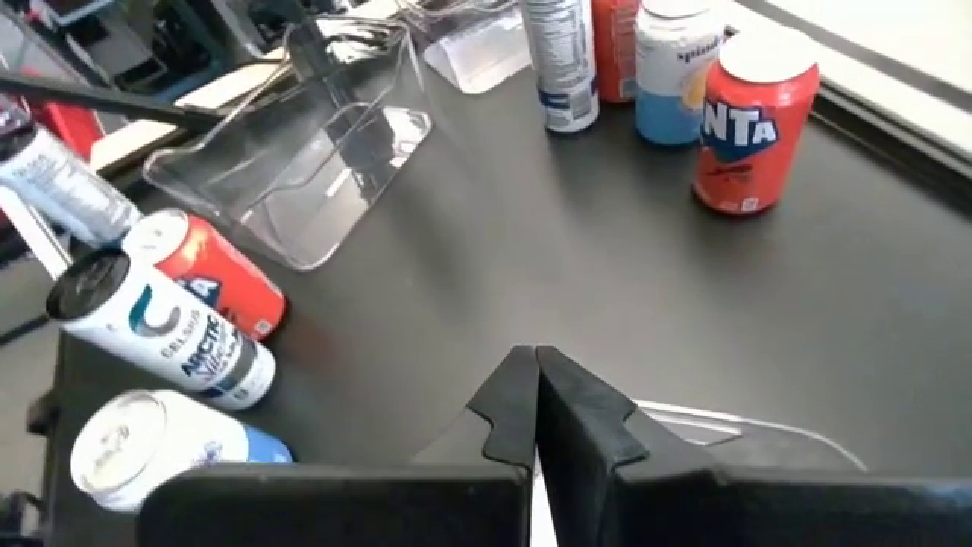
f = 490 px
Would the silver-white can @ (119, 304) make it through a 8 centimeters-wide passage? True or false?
true
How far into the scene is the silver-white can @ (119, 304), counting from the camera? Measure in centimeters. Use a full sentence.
The silver-white can @ (119, 304) lies at roughly 28.8 centimeters from the camera.
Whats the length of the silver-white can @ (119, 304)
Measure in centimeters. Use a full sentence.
The object referred to as the silver-white can @ (119, 304) is roughly 15.8 centimeters long.
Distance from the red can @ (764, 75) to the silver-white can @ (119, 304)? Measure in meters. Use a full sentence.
The direct distance between the silver-white can @ (119, 304) and the red can @ (764, 75) works out to 0.409 meters.
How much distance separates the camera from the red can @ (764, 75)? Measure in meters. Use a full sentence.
Along the camera's viewing axis, the red can @ (764, 75) is 0.293 meters out.
